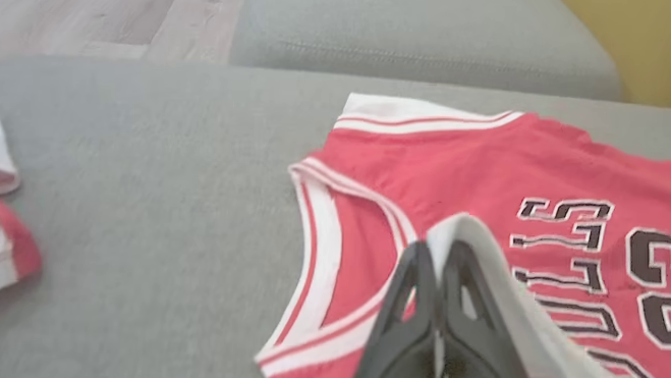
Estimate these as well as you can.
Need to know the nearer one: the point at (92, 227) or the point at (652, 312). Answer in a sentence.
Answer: The point at (652, 312) sits closer.
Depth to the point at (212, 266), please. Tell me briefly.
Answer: Roughly 11.8 inches.
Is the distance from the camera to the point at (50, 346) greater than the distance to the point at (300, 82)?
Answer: no
